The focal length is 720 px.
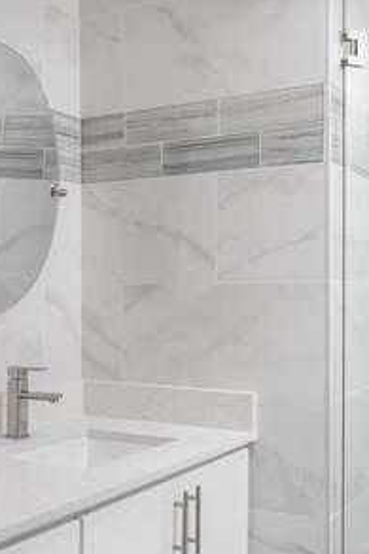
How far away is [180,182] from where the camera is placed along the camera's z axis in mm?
2114

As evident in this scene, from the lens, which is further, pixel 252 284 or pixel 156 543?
pixel 252 284

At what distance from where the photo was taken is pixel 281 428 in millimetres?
1942

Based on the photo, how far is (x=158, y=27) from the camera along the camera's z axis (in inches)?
84.7

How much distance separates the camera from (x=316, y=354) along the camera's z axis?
1.89m

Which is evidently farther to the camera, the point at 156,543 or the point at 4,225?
the point at 4,225

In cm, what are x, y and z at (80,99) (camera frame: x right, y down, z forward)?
(-33, -55, 228)

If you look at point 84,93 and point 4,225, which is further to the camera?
point 84,93

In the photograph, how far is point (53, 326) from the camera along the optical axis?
2.14m

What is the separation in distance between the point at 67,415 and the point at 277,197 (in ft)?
2.93

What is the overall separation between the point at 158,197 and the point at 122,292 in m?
0.31

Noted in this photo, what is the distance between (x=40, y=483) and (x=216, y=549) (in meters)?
0.62

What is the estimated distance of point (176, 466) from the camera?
62.1 inches

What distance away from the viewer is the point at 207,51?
2077 millimetres

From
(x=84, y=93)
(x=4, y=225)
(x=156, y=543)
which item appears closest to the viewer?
(x=156, y=543)

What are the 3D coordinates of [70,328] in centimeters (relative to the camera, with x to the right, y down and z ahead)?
(-35, 16, 222)

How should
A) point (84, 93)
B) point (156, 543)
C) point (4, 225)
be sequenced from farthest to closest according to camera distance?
point (84, 93), point (4, 225), point (156, 543)

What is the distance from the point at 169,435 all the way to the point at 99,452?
0.21 meters

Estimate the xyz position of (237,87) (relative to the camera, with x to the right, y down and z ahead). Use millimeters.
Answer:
(148, -526, 2030)

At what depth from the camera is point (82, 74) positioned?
2284 mm

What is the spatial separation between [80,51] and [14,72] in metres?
0.39

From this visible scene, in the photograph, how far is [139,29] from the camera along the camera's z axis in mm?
2179

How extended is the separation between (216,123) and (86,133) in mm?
455
